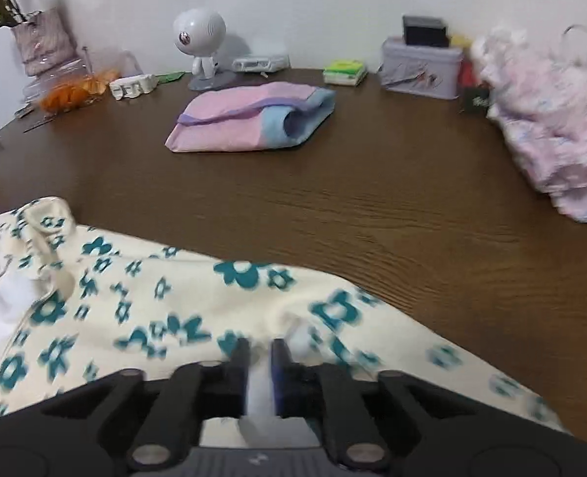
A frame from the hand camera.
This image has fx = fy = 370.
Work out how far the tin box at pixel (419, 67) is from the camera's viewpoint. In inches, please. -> 16.0 inches.
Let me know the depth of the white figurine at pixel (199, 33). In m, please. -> 0.479 metres.
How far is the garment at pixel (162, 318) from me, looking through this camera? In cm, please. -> 21.6 centimetres.
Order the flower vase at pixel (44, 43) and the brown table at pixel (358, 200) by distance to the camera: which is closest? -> The brown table.
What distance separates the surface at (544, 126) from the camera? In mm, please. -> 263 millimetres.
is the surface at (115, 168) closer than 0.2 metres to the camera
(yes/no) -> No.
